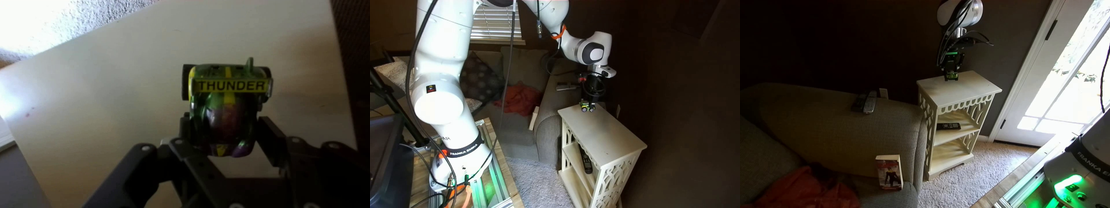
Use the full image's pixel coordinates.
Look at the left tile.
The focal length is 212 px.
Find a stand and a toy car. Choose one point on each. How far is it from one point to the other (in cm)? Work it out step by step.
Stand: pixel (124, 72), depth ≈ 25.4 cm
Toy car: pixel (228, 109), depth ≈ 13.3 cm
Difference across the image ≈ 10.9 cm
Depth difference = 25.4 − 13.3 = 12.1 cm
Total distance = √(difference across the image² + depth difference²) = √(10.9² + 12.1²) = 16.3 cm
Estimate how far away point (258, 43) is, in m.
0.225
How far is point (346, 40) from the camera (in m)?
0.290
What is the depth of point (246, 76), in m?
0.135
